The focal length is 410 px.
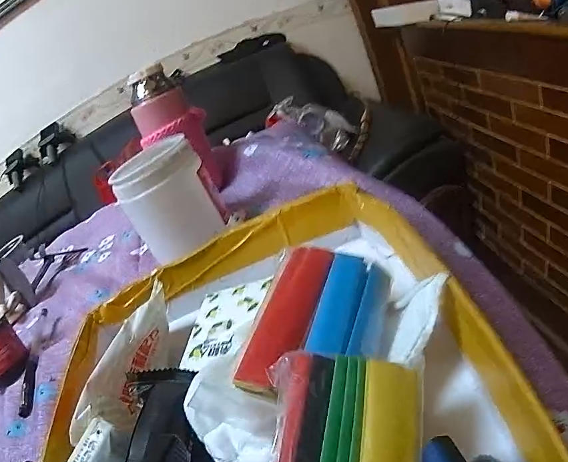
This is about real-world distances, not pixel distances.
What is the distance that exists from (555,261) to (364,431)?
0.908 metres

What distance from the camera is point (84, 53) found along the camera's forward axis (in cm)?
145.2

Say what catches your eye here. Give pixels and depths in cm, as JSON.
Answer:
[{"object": "yellow-rimmed box", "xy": [510, 378], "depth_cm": 11.7}]

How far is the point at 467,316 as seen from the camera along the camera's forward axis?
148 millimetres

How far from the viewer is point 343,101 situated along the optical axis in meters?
1.487

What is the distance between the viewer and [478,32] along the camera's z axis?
29.36 inches

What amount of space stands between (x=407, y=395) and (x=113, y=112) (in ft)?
5.698

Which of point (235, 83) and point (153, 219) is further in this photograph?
point (235, 83)

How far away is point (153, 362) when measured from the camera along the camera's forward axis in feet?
0.786

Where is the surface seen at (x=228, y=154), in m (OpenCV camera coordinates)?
(-0.072, -0.102, 0.533)

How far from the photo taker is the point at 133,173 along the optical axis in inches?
13.30

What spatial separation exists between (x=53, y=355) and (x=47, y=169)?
1.368 metres

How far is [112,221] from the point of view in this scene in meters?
0.602

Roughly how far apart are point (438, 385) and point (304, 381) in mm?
77

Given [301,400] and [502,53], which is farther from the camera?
[502,53]

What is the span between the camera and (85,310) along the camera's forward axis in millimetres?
393

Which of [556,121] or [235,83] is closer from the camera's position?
[556,121]

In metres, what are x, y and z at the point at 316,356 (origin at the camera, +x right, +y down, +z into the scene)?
(0.010, 0.041, 0.129)
